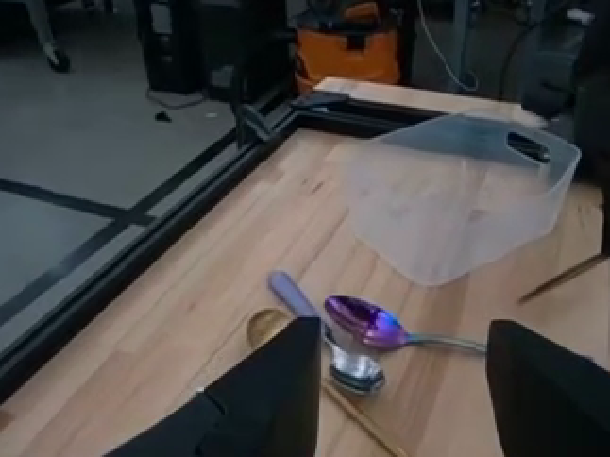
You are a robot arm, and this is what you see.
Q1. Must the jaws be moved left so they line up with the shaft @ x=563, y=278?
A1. No

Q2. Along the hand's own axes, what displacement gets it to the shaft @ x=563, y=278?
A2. 16.1cm to the right, 14.5cm down, 38.1cm forward

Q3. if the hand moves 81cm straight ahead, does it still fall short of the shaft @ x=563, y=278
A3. No

